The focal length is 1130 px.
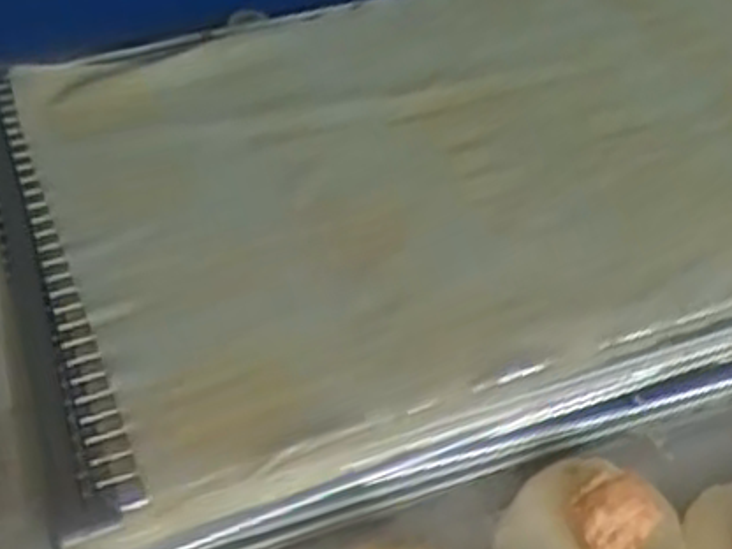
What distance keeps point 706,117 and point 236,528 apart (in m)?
0.386

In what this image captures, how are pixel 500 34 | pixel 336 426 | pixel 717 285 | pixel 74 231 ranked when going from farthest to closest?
pixel 500 34, pixel 74 231, pixel 717 285, pixel 336 426

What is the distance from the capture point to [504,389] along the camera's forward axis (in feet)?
1.840

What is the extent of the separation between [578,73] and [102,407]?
37.4 cm

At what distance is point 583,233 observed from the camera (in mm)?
642

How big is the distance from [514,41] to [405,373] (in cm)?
30.1

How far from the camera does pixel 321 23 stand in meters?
0.830

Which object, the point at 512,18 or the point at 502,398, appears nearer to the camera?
the point at 502,398

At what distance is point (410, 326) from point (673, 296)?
0.141 m

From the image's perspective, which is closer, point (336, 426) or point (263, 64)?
point (336, 426)

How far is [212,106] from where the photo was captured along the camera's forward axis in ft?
2.480

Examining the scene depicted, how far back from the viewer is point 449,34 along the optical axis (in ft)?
2.573

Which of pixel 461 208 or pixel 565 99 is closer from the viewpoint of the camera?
pixel 461 208

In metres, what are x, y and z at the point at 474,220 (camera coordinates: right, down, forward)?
(0.061, -0.030, 0.631)

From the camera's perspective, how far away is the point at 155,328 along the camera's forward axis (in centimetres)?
59.6

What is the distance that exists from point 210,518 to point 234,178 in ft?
0.761

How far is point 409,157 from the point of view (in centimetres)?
69.6

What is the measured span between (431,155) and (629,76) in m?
0.150

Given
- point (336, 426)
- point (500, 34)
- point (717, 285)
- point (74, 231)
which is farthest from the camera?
point (500, 34)

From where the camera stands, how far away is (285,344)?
1.912 feet

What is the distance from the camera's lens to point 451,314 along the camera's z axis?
23.30 inches

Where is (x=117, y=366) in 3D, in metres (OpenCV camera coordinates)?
(-0.124, 0.046, 0.585)

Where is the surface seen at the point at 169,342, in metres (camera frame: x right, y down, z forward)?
(-0.099, 0.034, 0.587)
